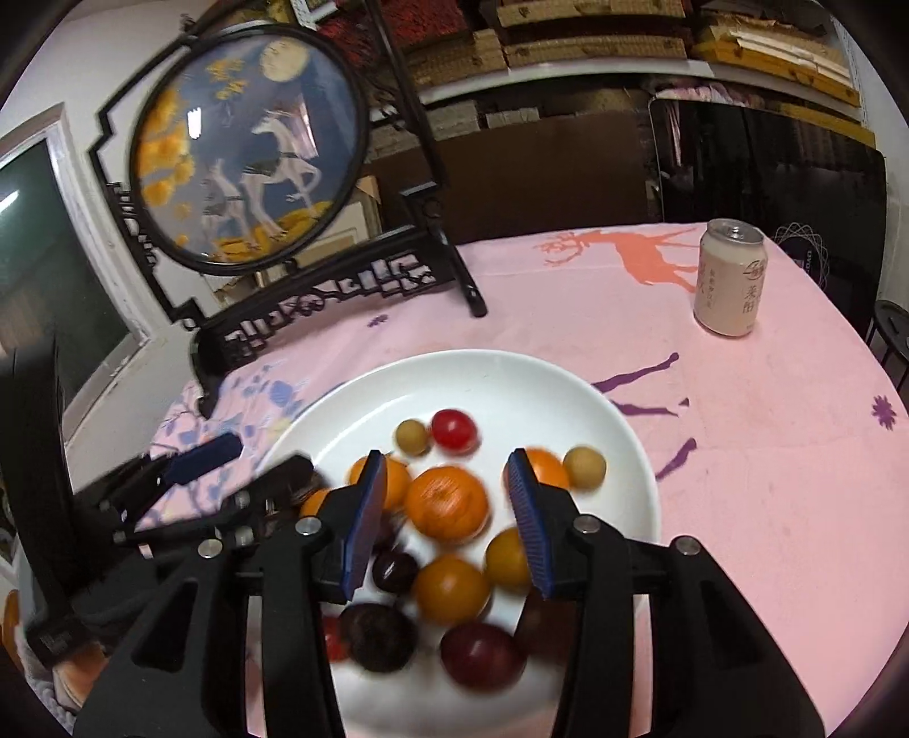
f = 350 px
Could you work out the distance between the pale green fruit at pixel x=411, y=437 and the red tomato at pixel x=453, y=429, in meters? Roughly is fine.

approximately 0.03 m

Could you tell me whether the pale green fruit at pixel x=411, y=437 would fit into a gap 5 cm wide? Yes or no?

yes

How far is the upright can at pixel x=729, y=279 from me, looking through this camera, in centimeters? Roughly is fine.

approximately 20 cm

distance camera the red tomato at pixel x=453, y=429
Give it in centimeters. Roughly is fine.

approximately 21 cm

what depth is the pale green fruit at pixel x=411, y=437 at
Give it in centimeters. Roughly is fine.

approximately 23 cm

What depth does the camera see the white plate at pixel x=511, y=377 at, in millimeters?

approximately 241 mm

